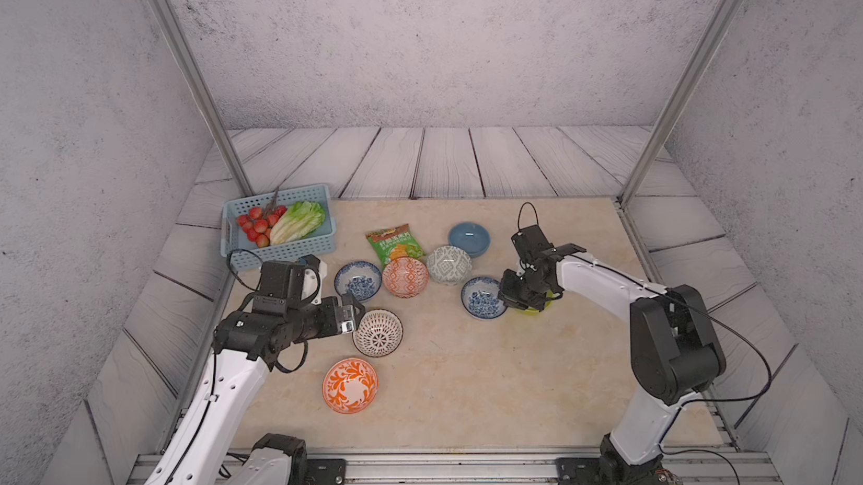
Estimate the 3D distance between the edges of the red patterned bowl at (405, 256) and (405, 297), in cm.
10.4
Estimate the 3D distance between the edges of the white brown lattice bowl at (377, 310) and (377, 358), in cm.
10.9
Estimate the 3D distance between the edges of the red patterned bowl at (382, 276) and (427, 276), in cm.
11.5
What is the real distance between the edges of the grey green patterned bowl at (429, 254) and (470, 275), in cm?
12.1
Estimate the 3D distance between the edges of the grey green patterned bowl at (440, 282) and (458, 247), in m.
0.106
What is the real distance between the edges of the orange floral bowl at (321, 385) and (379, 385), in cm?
12.1
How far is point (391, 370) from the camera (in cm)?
89.2
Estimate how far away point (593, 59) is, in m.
0.941
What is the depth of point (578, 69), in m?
0.959
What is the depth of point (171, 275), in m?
0.858
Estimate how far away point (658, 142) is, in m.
1.082
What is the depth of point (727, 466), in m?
0.702
